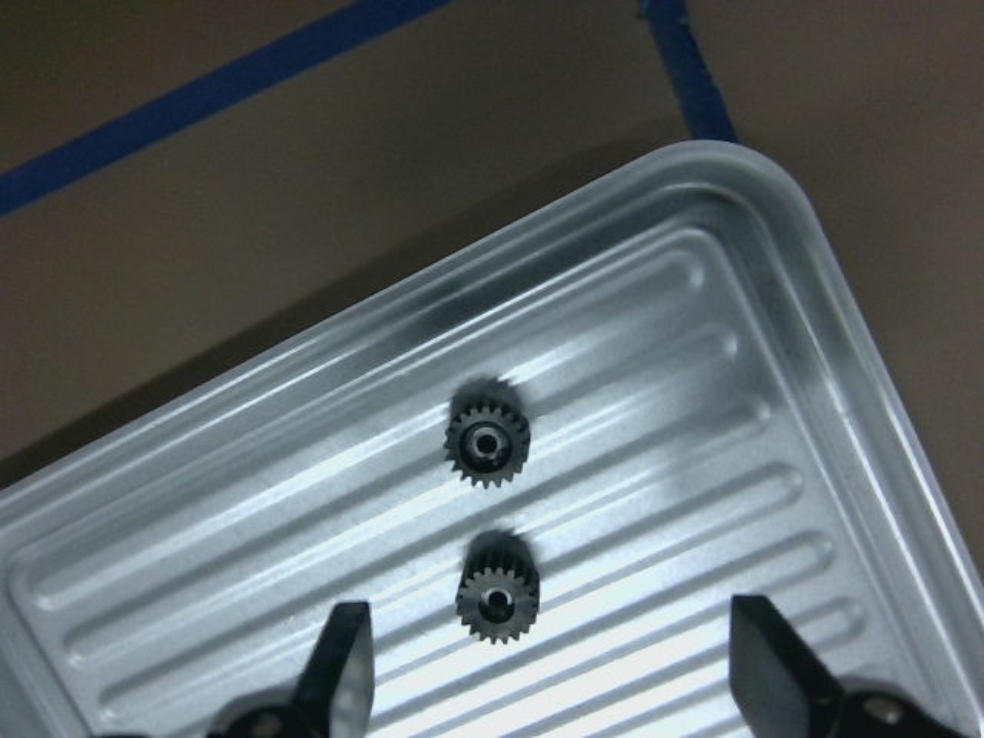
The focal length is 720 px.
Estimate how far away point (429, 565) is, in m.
0.195
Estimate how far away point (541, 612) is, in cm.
19.4
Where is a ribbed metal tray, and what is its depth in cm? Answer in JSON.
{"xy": [723, 292], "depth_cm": 18.0}
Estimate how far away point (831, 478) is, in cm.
18.4
